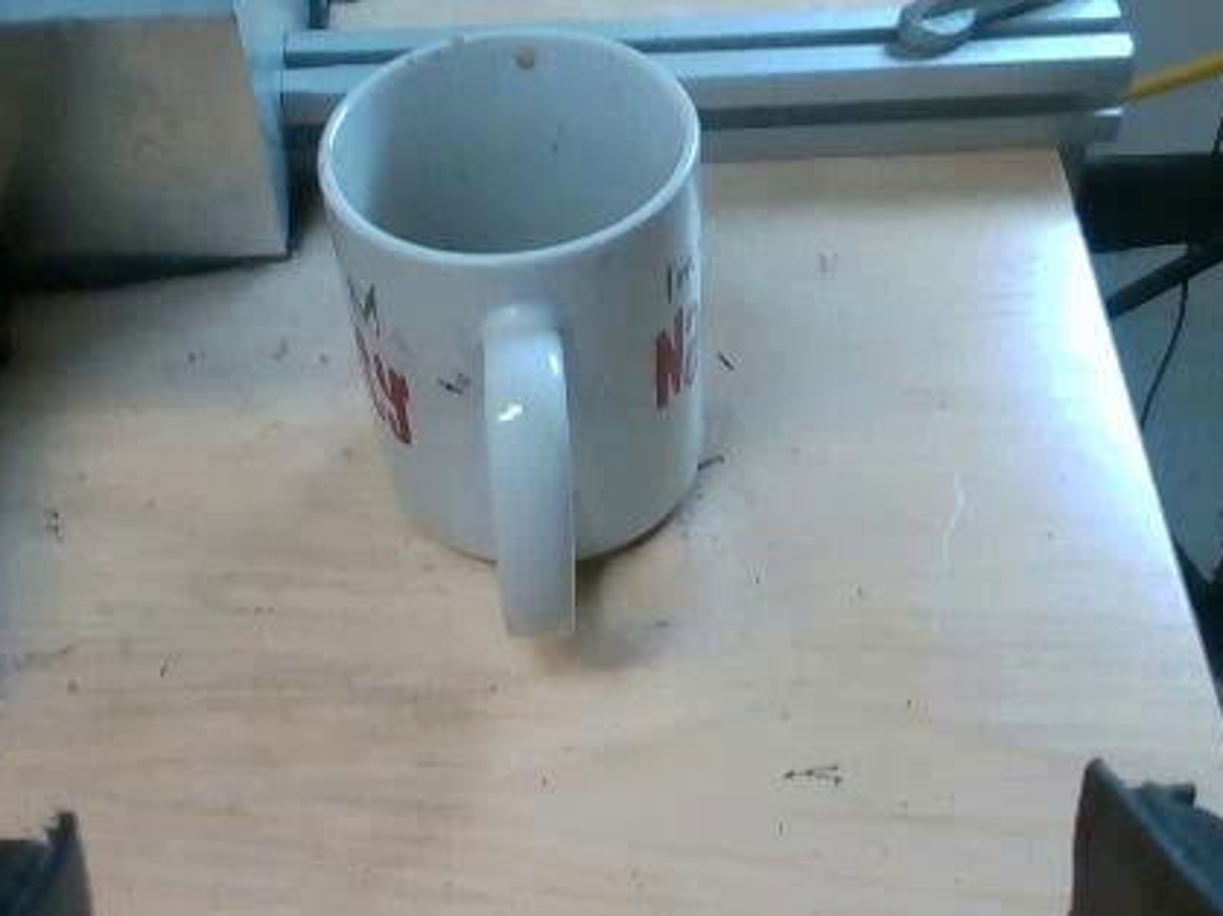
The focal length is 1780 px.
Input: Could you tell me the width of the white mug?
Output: 7.6 centimetres
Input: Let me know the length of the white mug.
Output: 14.0 centimetres
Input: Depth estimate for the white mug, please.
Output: 36.0 centimetres
